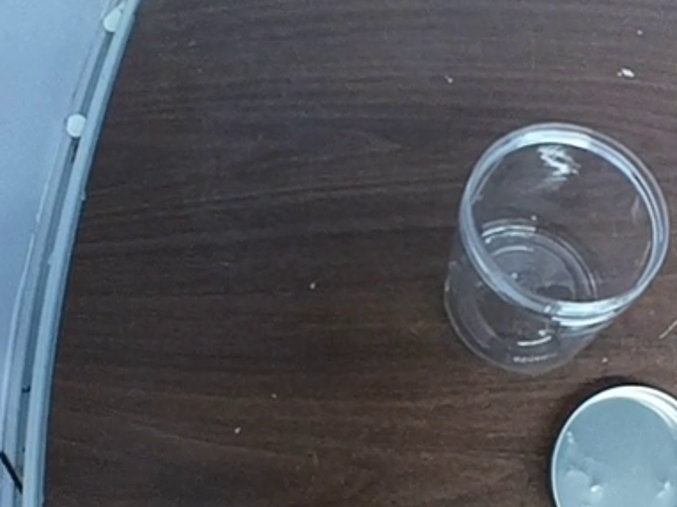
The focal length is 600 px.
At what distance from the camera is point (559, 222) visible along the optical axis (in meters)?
0.317

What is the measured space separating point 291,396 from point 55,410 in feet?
0.448

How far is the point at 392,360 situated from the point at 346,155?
12.8 centimetres

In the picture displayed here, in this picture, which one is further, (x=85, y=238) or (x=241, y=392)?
(x=85, y=238)

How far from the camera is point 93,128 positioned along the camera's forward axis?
38.9cm

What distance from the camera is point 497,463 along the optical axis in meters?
0.273

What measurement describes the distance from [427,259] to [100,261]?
7.57 inches

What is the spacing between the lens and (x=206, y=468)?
285 mm

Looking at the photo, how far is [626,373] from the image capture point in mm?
284

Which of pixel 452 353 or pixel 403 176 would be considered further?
pixel 403 176

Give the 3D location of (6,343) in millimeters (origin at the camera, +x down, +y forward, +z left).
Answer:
(59, 364, 229)

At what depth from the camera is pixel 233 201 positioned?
13.68 inches

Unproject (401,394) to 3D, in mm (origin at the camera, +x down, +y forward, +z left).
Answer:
(71, 292, -31)

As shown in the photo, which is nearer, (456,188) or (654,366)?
(654,366)

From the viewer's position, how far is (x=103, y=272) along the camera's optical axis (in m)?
0.336

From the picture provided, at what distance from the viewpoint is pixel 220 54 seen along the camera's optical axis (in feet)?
1.308

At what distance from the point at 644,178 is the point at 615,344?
106 millimetres
